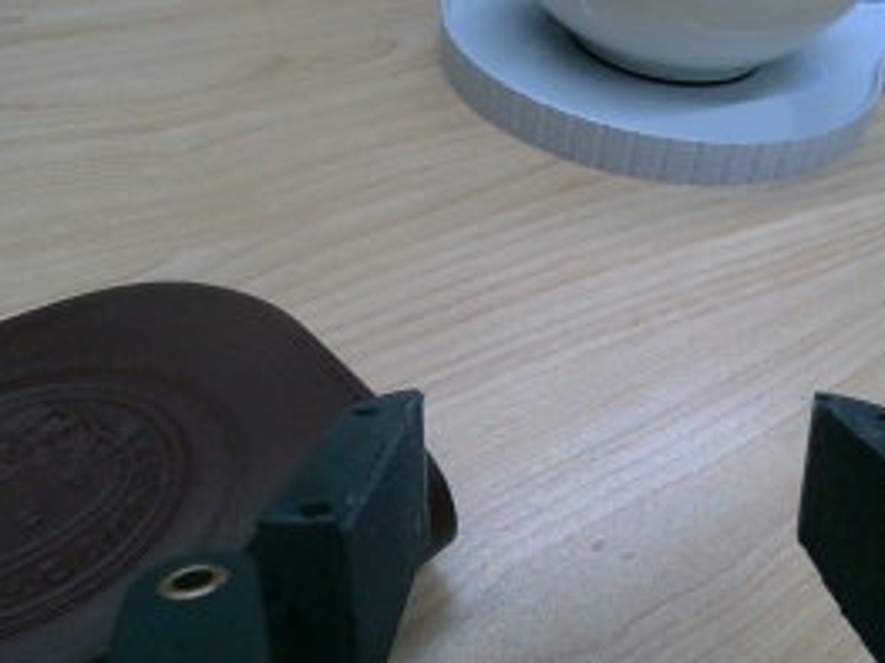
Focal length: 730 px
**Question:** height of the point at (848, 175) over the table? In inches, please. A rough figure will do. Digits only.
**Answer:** 0

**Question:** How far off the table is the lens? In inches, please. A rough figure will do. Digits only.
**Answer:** 5

